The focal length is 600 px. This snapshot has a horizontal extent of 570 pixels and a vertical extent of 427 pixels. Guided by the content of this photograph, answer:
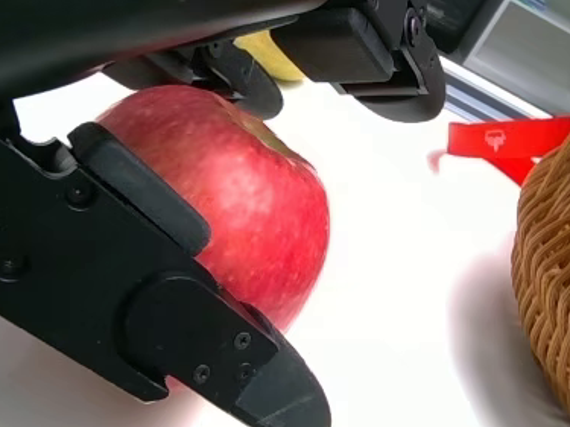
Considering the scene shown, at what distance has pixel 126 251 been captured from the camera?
9.3 centimetres

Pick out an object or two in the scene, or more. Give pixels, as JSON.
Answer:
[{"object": "apple", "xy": [256, 205]}]

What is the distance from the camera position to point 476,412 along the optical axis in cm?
20.7

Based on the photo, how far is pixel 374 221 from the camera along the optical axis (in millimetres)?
274

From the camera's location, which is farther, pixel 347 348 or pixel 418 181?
pixel 418 181

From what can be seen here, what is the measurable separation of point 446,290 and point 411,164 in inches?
3.92

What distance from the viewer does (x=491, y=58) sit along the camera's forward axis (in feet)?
10.984

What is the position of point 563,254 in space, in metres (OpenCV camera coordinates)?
(0.091, 0.014, 0.192)

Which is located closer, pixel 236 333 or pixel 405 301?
pixel 236 333

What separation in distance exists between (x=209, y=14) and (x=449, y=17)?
11.551 feet

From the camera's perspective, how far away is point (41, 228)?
8.7cm

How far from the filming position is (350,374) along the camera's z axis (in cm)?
19.7

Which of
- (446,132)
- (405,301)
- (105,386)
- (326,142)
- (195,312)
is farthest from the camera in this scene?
(446,132)

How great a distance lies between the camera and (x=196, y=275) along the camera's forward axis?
0.099 m

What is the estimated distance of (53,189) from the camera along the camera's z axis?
8.6cm

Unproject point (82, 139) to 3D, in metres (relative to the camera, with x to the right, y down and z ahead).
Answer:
(-0.030, -0.011, 0.093)

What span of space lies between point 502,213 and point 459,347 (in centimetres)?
12.7

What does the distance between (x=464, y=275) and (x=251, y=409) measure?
0.601 ft
